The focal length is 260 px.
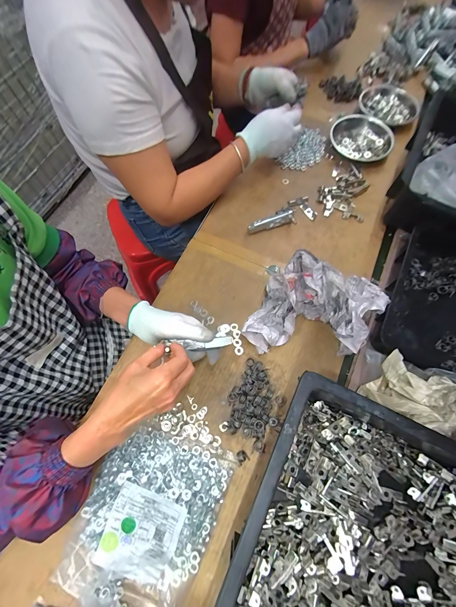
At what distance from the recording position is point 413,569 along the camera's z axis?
12.94 inches

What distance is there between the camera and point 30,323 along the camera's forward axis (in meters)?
0.337

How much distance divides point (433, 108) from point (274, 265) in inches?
21.48

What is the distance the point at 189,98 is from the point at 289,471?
0.641 meters

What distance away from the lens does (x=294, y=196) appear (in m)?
0.573

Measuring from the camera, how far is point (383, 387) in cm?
38.5

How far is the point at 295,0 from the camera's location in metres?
0.697

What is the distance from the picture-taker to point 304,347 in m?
0.462

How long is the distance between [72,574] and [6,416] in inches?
8.80

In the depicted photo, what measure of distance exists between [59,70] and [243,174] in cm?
36.6

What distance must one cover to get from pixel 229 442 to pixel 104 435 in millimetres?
198

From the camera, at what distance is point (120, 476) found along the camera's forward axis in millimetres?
382

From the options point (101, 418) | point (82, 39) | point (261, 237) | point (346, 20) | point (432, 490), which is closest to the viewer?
point (101, 418)

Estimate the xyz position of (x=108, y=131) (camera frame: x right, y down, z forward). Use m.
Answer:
(-0.184, -0.265, 0.397)

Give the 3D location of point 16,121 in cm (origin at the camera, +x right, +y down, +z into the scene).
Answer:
(-82.2, -70.7, 100.2)

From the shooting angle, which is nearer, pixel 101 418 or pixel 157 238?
pixel 101 418

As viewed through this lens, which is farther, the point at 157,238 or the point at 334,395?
the point at 157,238

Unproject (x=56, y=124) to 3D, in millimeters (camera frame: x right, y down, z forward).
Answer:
(-762, -796, 1147)

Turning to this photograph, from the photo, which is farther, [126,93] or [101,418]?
[126,93]

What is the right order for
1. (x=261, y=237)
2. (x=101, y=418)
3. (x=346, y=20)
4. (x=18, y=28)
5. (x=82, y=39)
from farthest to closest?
(x=18, y=28) → (x=346, y=20) → (x=261, y=237) → (x=82, y=39) → (x=101, y=418)

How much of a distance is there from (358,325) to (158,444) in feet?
1.144

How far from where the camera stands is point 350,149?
61.5 centimetres

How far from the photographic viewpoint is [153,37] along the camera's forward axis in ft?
1.294
